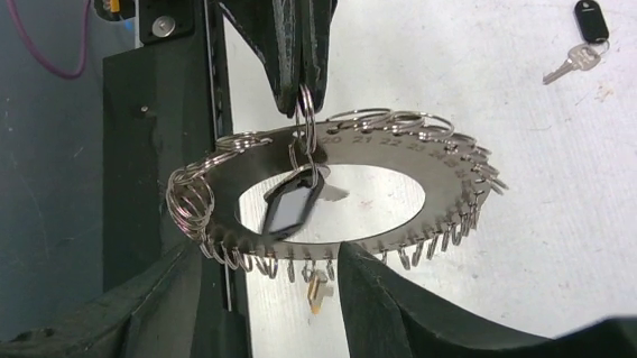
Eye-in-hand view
**Question:** Moving straight from the camera at a steady speed, which of the small silver key located at (583, 57) or the dark-tagged key located at (292, 200) would be reached later?
**Answer:** the small silver key

**Question:** Suppose you list the objects from nearest to farthest relative to the camera. Is the small silver key located at (583, 57) listed earlier than the dark-tagged key located at (292, 200)?
**Answer:** no

**Question:** For someone standing across from the camera and looking straight back at it, is the dark-tagged key located at (292, 200) to the right or left of the small silver key located at (583, 57)?
**Answer:** right

**Question:** From the camera's view, which side of the small silver key located at (583, 57) should I push, right or left, to slide it toward the dark-tagged key located at (292, 200)?
**Answer:** right

